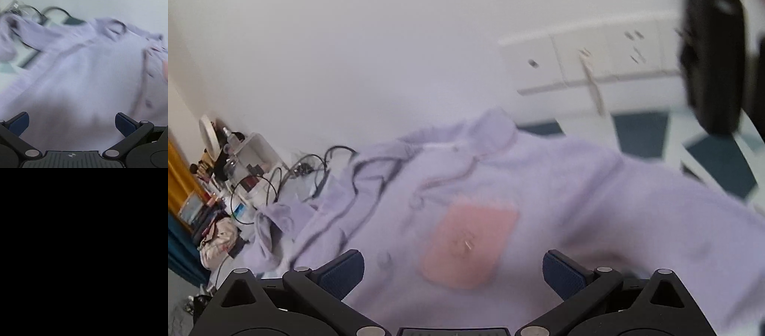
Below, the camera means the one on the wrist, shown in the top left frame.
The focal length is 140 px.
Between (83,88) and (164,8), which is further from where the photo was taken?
(164,8)

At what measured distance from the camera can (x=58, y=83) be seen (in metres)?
0.272

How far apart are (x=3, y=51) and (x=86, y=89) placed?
0.777 ft

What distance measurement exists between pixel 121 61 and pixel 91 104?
16.8 cm

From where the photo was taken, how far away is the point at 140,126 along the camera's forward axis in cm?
9.3

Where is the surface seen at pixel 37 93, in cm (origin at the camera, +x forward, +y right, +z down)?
(24.9, -8.8, 1.9)

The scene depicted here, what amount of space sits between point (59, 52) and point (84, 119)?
0.643ft

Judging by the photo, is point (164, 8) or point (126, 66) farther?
point (164, 8)

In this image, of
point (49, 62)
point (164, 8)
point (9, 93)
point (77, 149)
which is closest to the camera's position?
point (77, 149)

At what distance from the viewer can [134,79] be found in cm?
31.2

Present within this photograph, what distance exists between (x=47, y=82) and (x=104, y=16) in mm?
450

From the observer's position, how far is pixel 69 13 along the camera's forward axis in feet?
1.912

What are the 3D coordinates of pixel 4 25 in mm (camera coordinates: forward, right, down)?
(320, -225, -169)

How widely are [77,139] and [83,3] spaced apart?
0.560m

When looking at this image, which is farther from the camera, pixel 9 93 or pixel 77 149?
pixel 9 93

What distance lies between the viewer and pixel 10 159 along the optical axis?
5.1 cm

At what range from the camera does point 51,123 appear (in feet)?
0.701

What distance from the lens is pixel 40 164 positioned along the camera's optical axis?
0.172 feet

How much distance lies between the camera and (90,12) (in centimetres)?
56.2

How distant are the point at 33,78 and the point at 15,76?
0.044 meters

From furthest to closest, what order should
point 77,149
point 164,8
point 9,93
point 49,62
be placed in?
point 164,8
point 49,62
point 9,93
point 77,149

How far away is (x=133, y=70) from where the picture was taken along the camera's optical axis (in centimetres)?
33.3

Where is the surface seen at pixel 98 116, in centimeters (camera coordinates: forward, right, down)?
(23.4, 2.5, 5.6)
